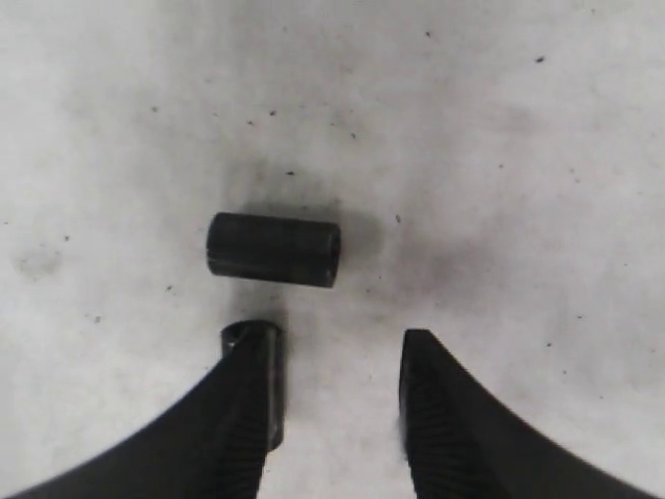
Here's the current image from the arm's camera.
Prompt: width of the black sleeve at pixel column 272, row 251, in centimeters? Roughly is fine.
Response: 2 cm

Prompt: What's your best estimate of how long the black sleeve at pixel column 272, row 251 is, in centimeters? Roughly is fine.
Response: 4 cm

Prompt: How far away does the black sleeve at pixel column 272, row 251 sit from the point where this was shot, in centimeters? Roughly is fine.
Response: 14 cm

